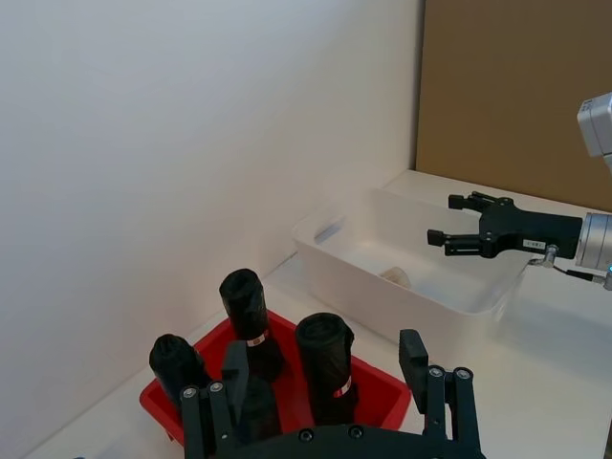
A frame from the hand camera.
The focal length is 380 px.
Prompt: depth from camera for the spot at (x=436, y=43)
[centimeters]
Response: 81.9 centimetres

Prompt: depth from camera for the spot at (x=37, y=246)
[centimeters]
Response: 37.2 centimetres

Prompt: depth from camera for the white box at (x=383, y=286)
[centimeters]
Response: 46.1 centimetres

